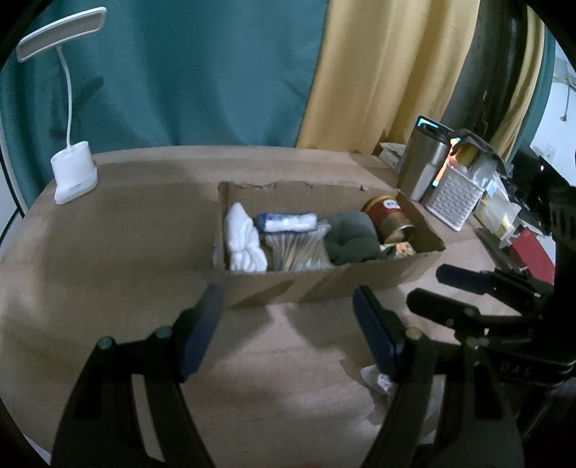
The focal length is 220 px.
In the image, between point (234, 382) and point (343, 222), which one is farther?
point (343, 222)

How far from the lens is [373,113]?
19.00 inches

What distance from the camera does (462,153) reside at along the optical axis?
1.083ft

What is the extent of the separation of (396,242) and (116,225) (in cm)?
38.9

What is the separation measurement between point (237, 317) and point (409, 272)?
0.20m

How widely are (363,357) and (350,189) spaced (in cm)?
20.4

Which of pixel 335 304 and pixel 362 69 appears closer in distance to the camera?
pixel 335 304

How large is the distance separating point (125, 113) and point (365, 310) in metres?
0.54

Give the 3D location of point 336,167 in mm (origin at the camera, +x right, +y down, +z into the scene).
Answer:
(115, -150, 482)

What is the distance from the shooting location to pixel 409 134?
540 mm

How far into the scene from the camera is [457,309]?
9.8 centimetres

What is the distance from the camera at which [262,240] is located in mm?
249

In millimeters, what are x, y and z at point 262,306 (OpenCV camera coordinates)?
(-23, 73, 210)

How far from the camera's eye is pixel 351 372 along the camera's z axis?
172 millimetres

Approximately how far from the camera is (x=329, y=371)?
0.562 feet

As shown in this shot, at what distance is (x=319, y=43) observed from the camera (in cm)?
32.5

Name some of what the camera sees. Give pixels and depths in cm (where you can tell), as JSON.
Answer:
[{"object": "white cloth", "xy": [243, 239], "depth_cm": 20.5}, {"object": "white desk lamp", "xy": [74, 173]}, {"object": "blue-and-white pack", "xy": [288, 221], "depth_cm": 21.3}, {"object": "shallow cardboard box", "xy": [324, 284], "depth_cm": 19.5}]

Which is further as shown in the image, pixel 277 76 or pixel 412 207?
pixel 277 76
